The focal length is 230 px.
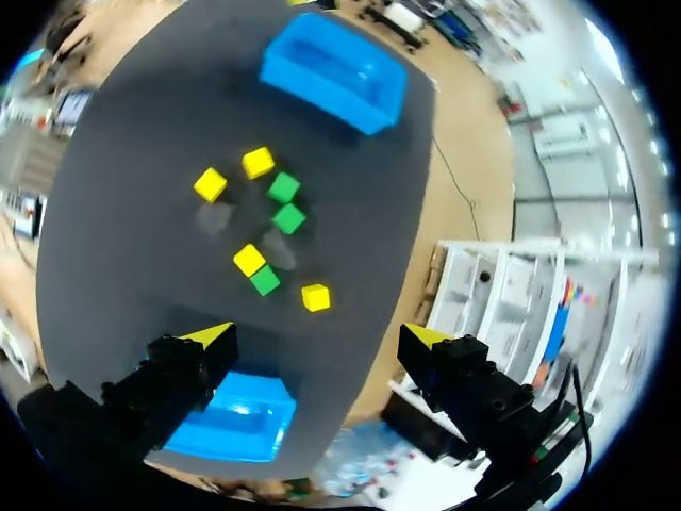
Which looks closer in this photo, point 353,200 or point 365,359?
point 353,200

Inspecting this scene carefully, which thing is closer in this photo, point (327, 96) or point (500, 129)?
point (327, 96)

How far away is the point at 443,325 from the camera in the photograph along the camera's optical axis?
1293 millimetres

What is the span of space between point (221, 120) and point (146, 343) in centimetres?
35.2

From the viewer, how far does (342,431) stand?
1277mm

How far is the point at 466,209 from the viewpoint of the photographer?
164.0cm

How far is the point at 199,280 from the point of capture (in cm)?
27.1

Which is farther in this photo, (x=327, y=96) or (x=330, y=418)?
(x=330, y=418)

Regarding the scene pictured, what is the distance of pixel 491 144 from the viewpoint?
6.188 feet

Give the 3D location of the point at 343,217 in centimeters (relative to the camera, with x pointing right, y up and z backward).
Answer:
(2.7, 4.8, -35.4)

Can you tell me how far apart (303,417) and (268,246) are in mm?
338

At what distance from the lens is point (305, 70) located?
24.3cm

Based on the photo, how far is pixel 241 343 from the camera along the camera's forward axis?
0.975 feet

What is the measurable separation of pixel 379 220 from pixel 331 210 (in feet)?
0.303

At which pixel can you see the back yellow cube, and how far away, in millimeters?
[316,296], 312 millimeters

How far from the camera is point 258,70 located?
0.915 ft

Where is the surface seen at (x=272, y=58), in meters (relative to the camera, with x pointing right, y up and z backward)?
(-0.075, 0.267, -0.224)

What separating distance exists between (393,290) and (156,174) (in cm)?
43.6
